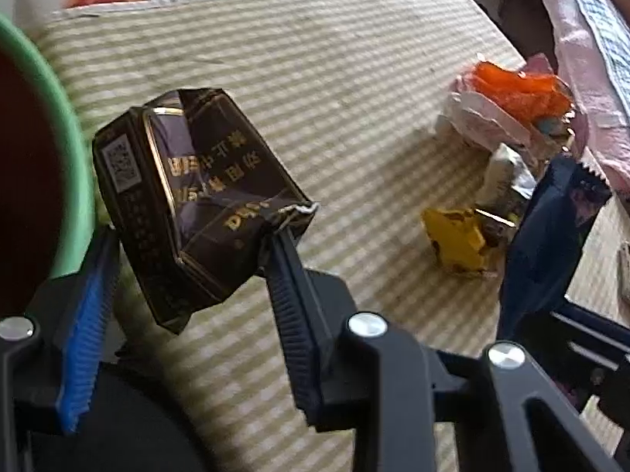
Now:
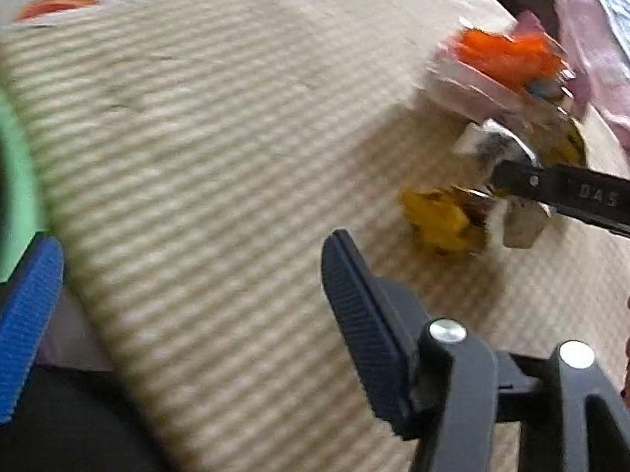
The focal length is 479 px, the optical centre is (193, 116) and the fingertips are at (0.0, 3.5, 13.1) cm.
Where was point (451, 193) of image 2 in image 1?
[471, 215]
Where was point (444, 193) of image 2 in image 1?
[466, 215]
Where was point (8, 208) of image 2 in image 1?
[68, 197]
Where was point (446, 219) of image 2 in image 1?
[468, 239]
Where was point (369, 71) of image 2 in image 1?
[395, 94]
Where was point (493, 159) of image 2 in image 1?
[505, 188]
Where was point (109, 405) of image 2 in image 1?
[158, 402]
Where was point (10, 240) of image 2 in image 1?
[74, 230]
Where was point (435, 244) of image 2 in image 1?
[454, 261]
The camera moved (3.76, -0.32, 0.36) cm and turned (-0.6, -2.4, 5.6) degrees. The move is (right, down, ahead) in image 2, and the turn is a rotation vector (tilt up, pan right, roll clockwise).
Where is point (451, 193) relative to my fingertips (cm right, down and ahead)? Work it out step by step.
In image 1: (471, 215)
Lens distortion: too large to triangulate
Depth: about 23.2 cm
Right of the camera: about 14.1 cm
Down from the camera: about 4.2 cm
Offset = (right, down, depth) - fingertips = (14.1, 4.2, 23.2) - (0.0, 3.5, 13.1) = (14.1, 0.7, 10.1) cm
Would closing now pinch that exact spot? no
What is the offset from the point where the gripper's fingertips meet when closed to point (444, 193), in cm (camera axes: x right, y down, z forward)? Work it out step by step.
In image 1: (466, 215)
Lens distortion: too large to triangulate
Depth: about 23.3 cm
Right of the camera: about 13.7 cm
Down from the camera: about 4.2 cm
Offset = (right, down, depth) - fingertips = (13.7, 4.2, 23.3) - (0.0, 3.5, 13.1) = (13.7, 0.7, 10.2) cm
Would closing now pinch that exact spot? no
